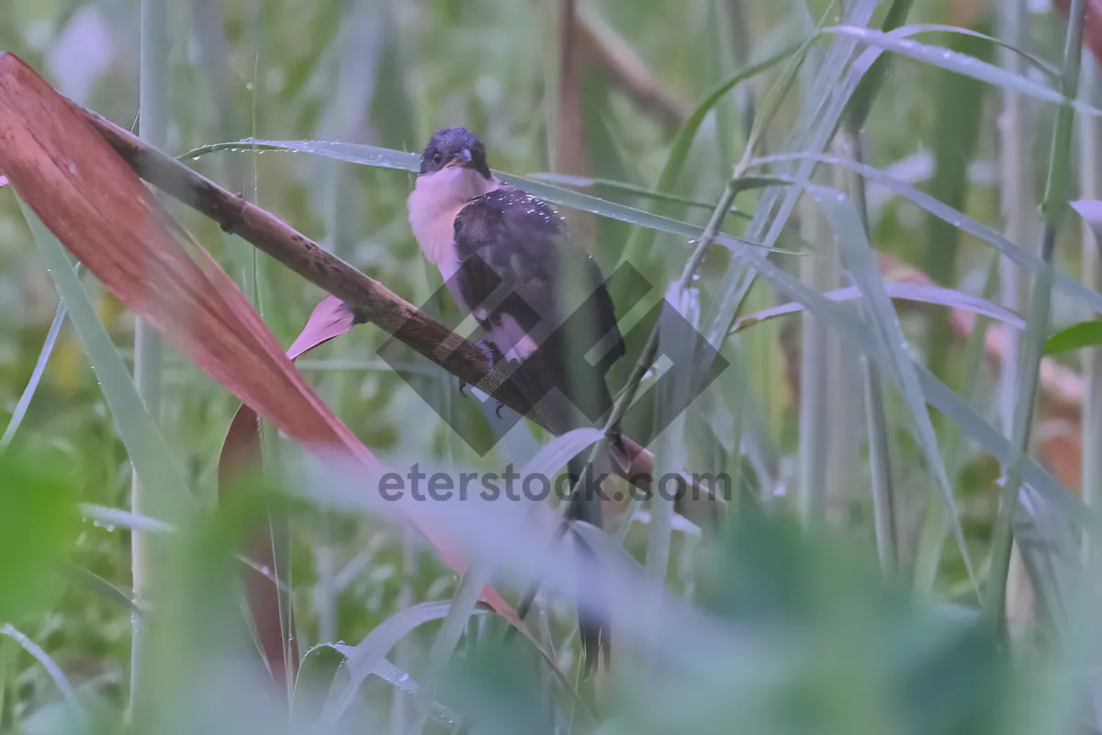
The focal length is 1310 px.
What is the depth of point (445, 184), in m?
1.006
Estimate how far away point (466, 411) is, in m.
0.821
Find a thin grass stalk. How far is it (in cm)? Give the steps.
Location: (875, 410)
Edge pixels: (852, 129), (888, 572)
Size in pixels = √((888 − 852)² + (572 − 129)²) = 444 px
Real size ≈ 23.8 cm
Depth = focal length × real size ÷ size in pixels = 1310 × 23.8 ÷ 444 = 70.2 cm
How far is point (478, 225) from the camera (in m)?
0.952
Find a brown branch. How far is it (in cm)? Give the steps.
Location: (356, 292)
Edge pixels: (70, 103), (713, 513)
Size in pixels = √((713 − 70)² + (513 − 103)²) = 763 px
Real size ≈ 39.1 cm
Depth = focal length × real size ÷ size in pixels = 1310 × 39.1 ÷ 763 = 67.1 cm
